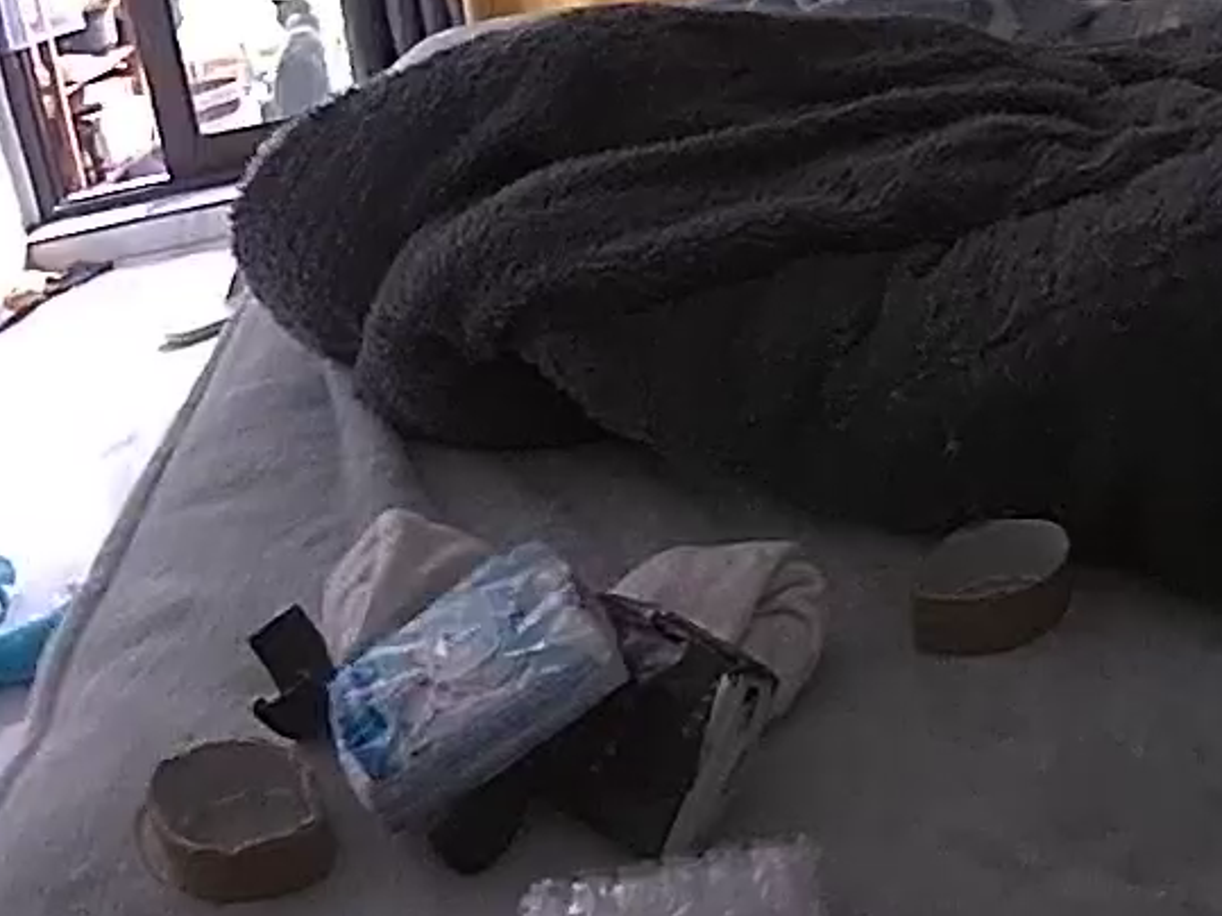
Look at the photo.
**If this image were shown on a transparent display and viewed from its front, is the dark wrapper at pixel (676, 740) to the left or right of the brown tape roll at pixel (241, 815)?**
Right.

**Which has fewer pixel columns between it and the image's left edge: the blue tissue pack at pixel (479, 683) or the brown tape roll at pixel (241, 815)?**
The brown tape roll.

**If the photo were rotated 90 degrees clockwise, would the blue tissue pack at pixel (479, 683) appear below or above the dark wrapper at pixel (676, 740)?**
Above.

